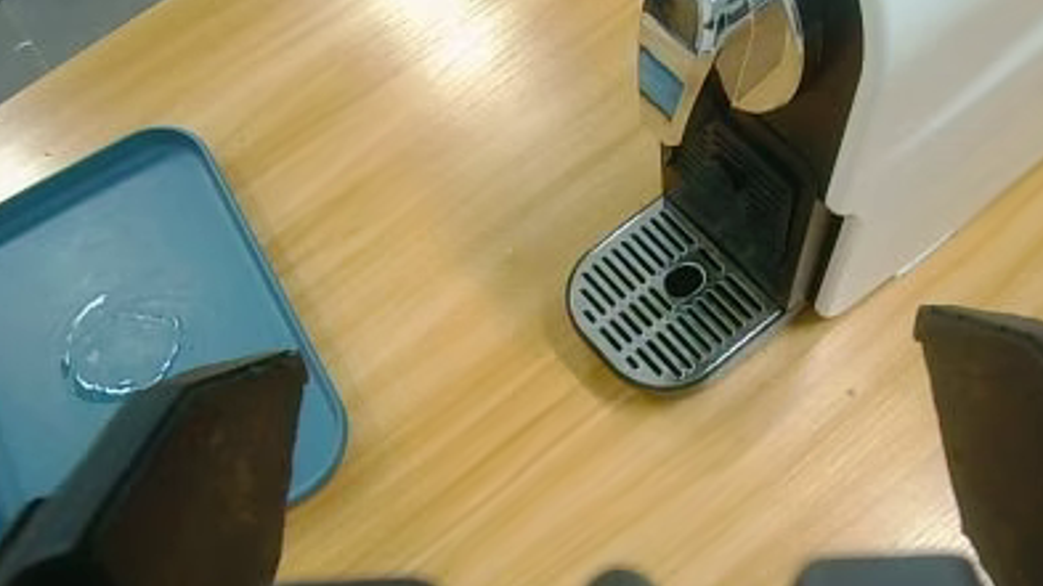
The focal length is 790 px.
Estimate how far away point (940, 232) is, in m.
0.37
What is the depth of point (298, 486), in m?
0.36
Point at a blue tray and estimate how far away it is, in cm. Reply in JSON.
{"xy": [123, 277], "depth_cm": 41.2}
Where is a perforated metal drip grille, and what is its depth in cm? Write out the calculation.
Pixel: (659, 303)
Endpoints: (602, 244), (721, 362)
Apparent size = √((721 − 602)² + (362 − 244)²) = 168 px
True size ≈ 8.0 cm
Distance = focal length × true size / apparent size = 790 × 8.0 / 168 = 37.6 cm
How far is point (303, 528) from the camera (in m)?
0.36
